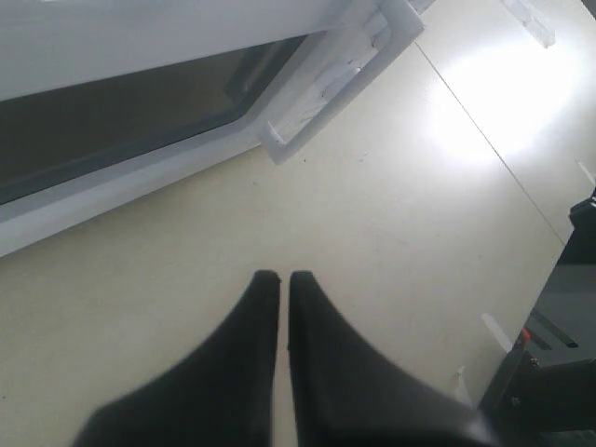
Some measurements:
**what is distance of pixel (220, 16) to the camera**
Seen from the camera, pixel (220, 16) lies at a depth of 21.7 cm.

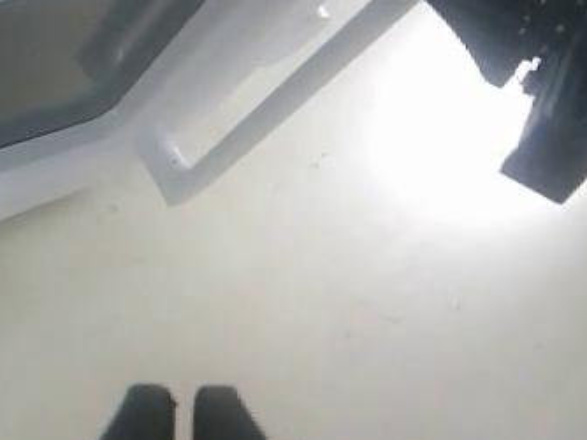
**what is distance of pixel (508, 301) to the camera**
Seen from the camera, pixel (508, 301) lies at a depth of 64.7 cm.

